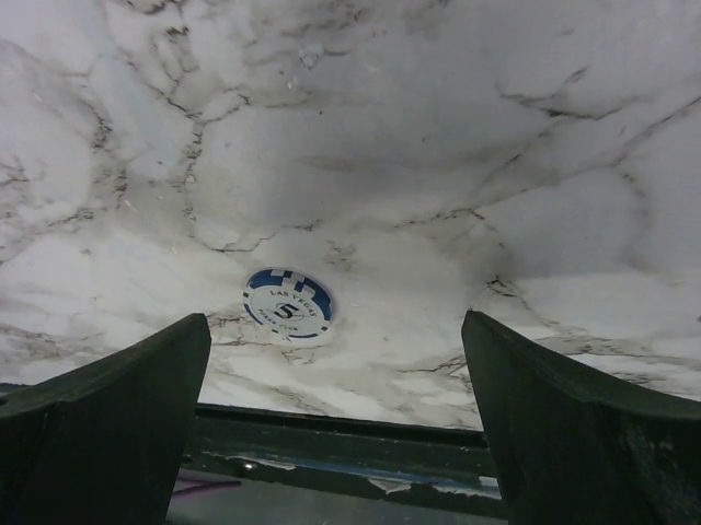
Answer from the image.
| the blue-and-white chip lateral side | left |
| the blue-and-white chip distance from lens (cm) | 18 |
